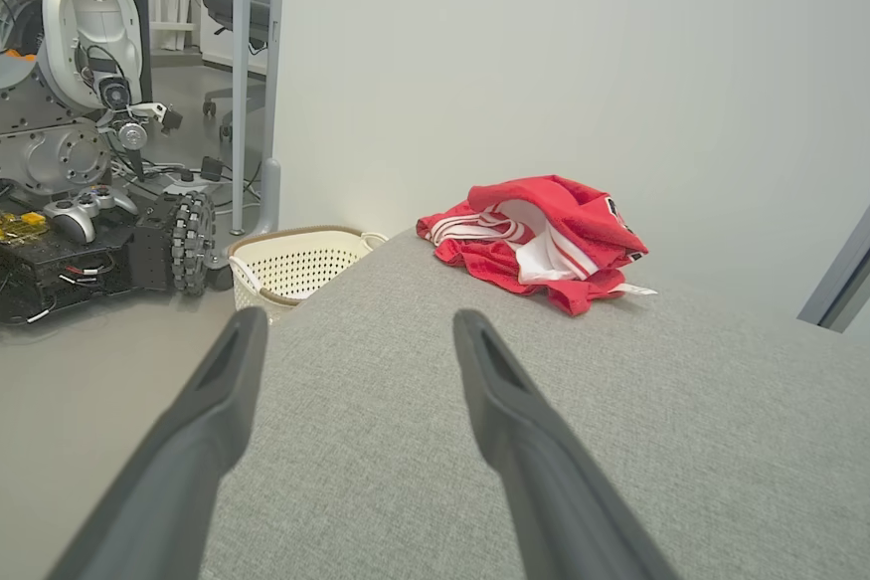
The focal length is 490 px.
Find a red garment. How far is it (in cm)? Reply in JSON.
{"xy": [537, 235], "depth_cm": 43.6}
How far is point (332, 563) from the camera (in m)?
0.22
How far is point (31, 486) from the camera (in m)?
0.60
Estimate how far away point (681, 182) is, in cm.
71.9
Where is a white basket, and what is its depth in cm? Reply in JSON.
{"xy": [284, 262], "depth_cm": 98.8}
